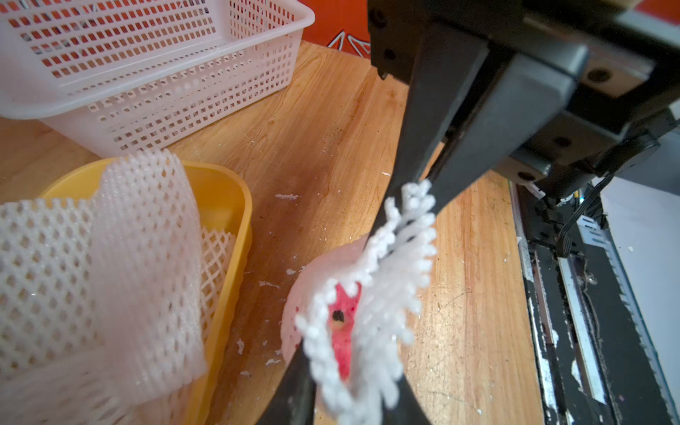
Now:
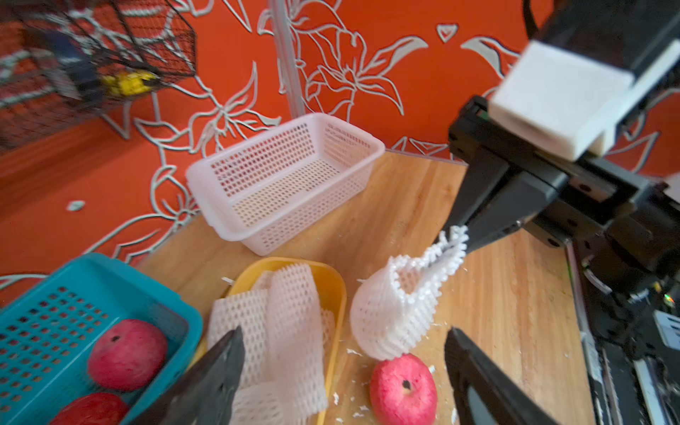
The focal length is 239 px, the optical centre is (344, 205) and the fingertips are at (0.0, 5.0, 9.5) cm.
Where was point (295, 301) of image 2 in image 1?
[142, 211]
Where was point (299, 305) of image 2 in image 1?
[150, 216]
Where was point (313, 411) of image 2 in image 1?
[174, 384]
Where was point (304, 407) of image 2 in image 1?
[154, 383]
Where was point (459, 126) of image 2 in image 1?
out of view
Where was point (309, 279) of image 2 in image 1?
[175, 178]
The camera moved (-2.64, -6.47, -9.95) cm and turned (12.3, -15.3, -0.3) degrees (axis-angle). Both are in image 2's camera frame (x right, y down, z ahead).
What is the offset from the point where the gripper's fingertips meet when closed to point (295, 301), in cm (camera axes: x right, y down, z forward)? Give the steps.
In image 1: (142, 211)
Lens distortion: small
With the camera's turn undone = (142, 211) rotated by (-12.3, 15.3, 0.3) degrees = (230, 258)
Parallax in x = 230 - 295 = -65 px
Pixels from centre = 230 - 344 = -114 px
Depth = (focal length × move right - pixels from centre × move ahead) / parallax = (239 × (-2.64) - (-114) × (-9.95)) / (-65) = (-630.96 - 1134.3) / (-65) = -1765.26 / (-65) = 27.2 cm
Right of the camera ≈ -5.5 cm
Down from the camera ≈ 10.3 cm
Offset = (right, down, depth) - fingertips = (-5.5, 10.3, 27.2) - (0.0, 5.0, 9.5) = (-5.5, 5.3, 17.7) cm
If I closed now, would that point be between the fingertips? no
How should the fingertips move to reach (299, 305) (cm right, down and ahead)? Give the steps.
In image 1: (150, 216)
Lens distortion: small
With the camera's turn undone = (150, 216) rotated by (-12.3, 15.3, 0.3) degrees = (235, 262)
Parallax in x = 235 - 299 = -64 px
Pixels from centre = 235 - 344 = -109 px
Depth = (focal length × move right - pixels from centre × move ahead) / parallax = (239 × (-2.64) - (-109) × (-9.95)) / (-64) = (-630.96 - 1084.55) / (-64) = -1715.51 / (-64) = 26.8 cm
Right of the camera ≈ -5.0 cm
Down from the camera ≈ 10.5 cm
Offset = (right, down, depth) - fingertips = (-5.0, 10.5, 26.8) - (0.0, 5.0, 9.5) = (-5.0, 5.5, 17.3) cm
If I closed now, would that point be between the fingertips? no
